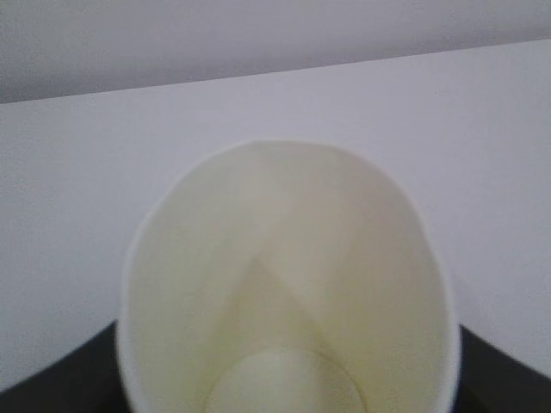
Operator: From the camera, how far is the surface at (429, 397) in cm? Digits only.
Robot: 7.7
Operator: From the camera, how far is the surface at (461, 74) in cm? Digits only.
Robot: 31.5
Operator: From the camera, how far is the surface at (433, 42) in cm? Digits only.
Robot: 39.1
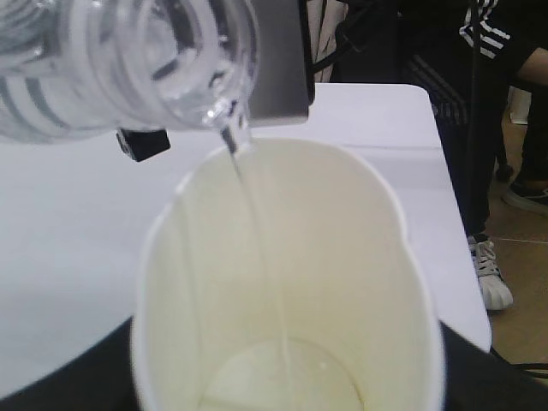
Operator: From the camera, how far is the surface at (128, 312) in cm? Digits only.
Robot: 27.2
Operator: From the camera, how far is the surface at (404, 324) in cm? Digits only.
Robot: 8.7
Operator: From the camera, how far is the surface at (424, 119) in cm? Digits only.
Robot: 46.4
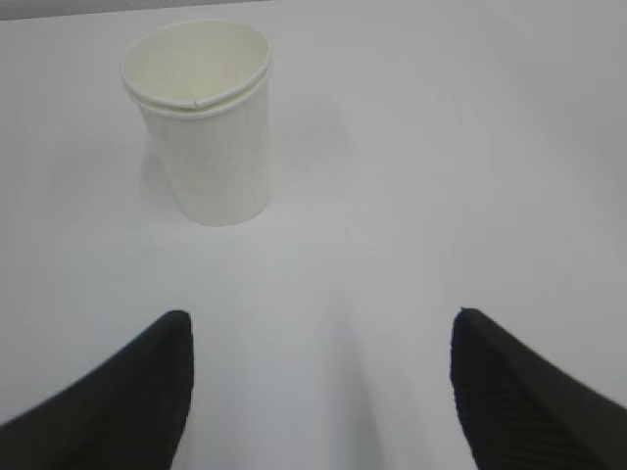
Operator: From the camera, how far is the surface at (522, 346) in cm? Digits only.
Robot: 9.8
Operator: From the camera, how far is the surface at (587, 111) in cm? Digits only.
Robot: 33.6
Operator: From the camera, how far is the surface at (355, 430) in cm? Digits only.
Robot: 19.0
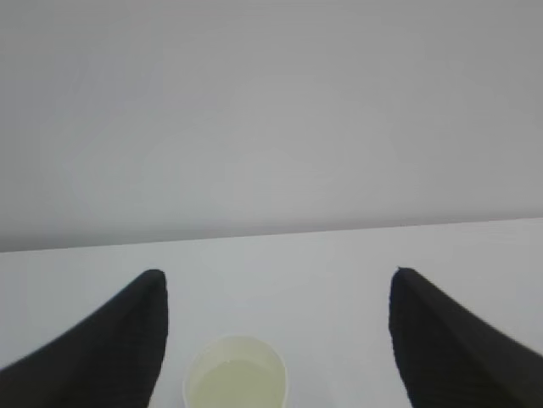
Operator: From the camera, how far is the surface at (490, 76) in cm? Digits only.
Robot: 46.8
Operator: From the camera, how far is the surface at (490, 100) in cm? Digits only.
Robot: 48.4
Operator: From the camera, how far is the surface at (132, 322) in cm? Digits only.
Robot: 9.5
